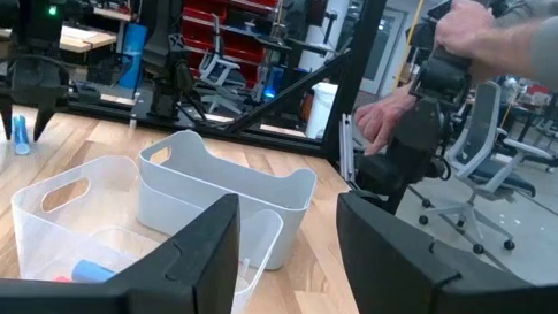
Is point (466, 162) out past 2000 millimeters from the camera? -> yes
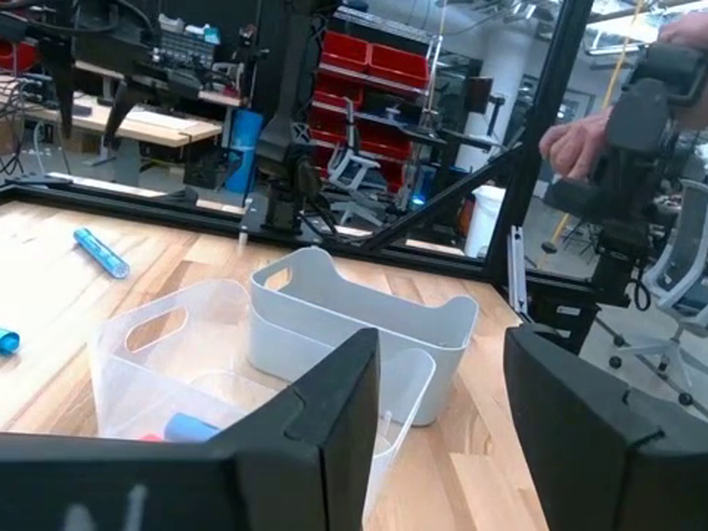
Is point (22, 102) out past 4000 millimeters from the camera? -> no
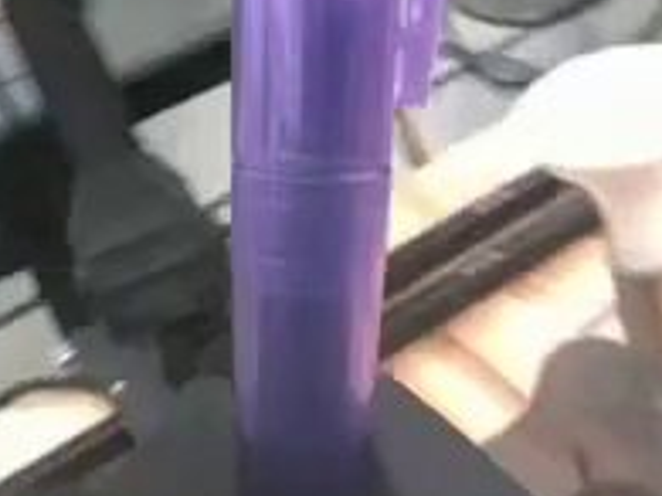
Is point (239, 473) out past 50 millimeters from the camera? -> yes
